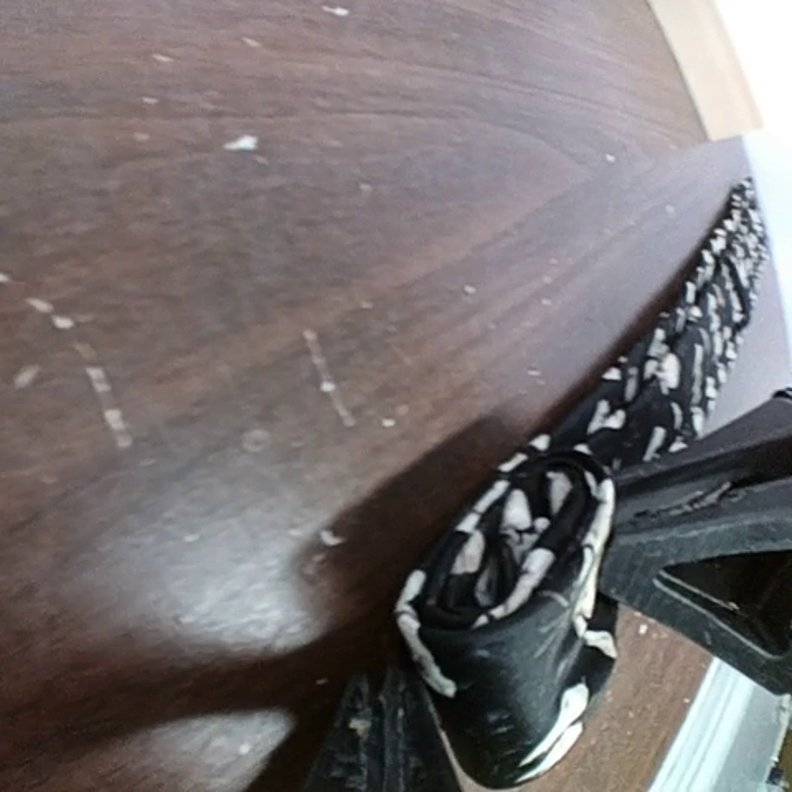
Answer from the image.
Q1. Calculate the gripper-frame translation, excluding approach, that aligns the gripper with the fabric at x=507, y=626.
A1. Right by 1.9 cm, up by 2.3 cm

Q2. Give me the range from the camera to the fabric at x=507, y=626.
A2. 8.0 cm

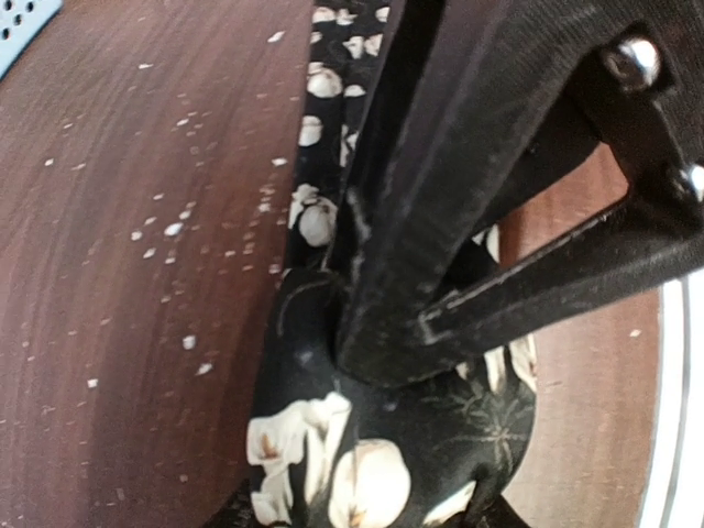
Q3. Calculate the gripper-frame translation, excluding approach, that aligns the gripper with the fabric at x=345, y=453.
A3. Left by 0.3 cm, up by 3.5 cm

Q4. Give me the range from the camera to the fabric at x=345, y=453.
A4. 5.8 cm

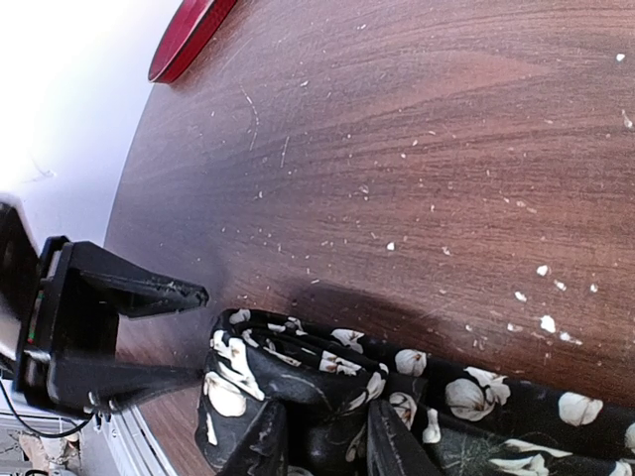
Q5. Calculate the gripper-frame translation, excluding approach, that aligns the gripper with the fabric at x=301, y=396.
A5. Left by 0.7 cm, up by 1.1 cm

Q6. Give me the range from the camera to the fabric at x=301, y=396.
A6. 8.7 cm

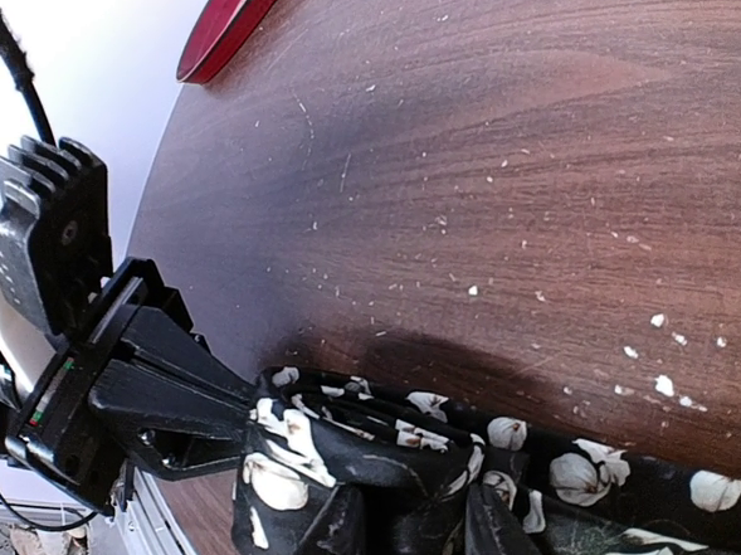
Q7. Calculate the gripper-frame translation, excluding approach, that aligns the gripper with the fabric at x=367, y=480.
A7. Left by 1.1 cm, up by 0.9 cm

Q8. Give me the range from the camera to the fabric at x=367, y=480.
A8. 8.9 cm

